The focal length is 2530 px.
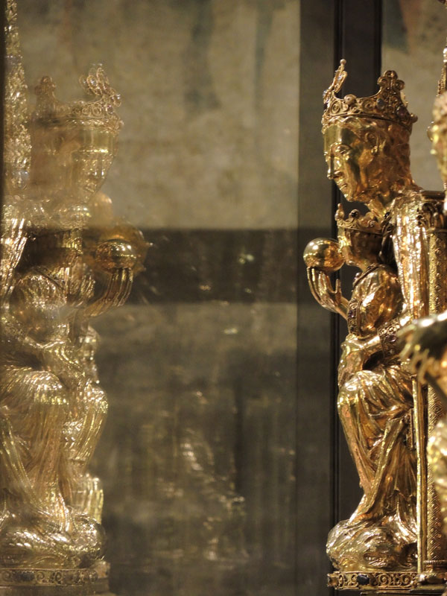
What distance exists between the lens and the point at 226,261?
9031 millimetres

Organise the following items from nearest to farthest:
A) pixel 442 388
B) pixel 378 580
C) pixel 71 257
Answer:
pixel 442 388
pixel 378 580
pixel 71 257

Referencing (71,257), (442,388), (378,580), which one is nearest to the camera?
(442,388)

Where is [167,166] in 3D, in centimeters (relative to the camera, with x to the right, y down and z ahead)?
(-20, -47, 906)

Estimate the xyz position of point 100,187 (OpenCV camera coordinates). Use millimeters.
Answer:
(-411, -371, 8469)

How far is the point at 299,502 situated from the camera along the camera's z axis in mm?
8812

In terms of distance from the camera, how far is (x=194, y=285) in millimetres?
9000

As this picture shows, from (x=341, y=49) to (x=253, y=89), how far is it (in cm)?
42

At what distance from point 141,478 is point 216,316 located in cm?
66

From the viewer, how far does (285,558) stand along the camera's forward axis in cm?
871

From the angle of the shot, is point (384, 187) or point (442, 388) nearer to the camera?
point (442, 388)

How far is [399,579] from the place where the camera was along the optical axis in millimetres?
6504

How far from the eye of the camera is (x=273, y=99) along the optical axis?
9125 millimetres

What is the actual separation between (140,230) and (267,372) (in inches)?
26.6

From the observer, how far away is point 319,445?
28.9ft

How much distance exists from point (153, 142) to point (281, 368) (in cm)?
93

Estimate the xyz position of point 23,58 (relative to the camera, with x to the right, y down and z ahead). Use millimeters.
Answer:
(-653, -782, 8250)

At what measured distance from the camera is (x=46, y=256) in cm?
775

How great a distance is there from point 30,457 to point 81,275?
73 centimetres

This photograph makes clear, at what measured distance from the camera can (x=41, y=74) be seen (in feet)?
27.5

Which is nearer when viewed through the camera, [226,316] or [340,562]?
[340,562]

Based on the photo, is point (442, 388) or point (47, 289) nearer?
point (442, 388)

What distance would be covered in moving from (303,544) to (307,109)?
1.57 m
